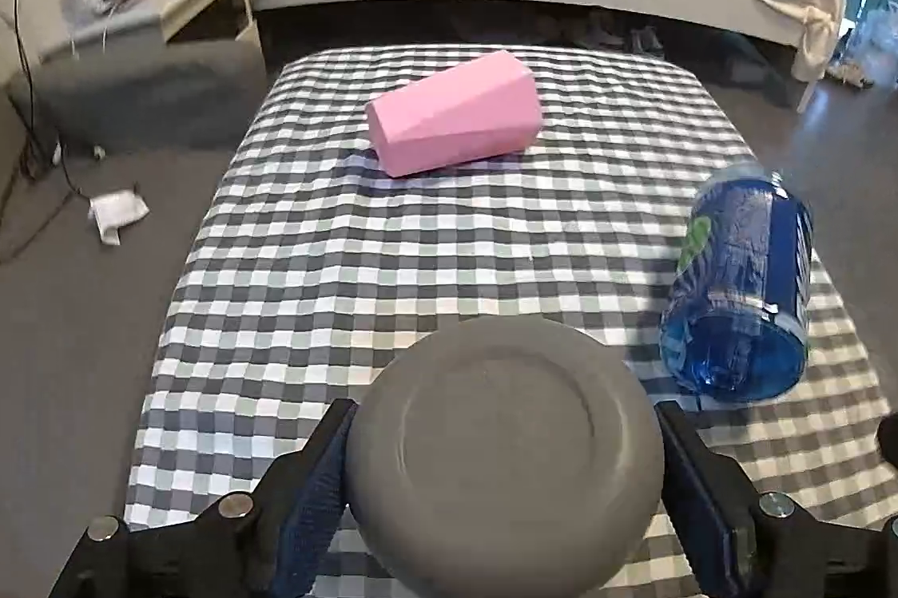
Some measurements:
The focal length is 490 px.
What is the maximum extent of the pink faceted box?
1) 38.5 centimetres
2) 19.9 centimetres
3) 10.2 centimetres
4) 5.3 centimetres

3

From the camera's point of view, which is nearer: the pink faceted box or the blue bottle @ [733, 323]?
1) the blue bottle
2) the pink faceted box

1

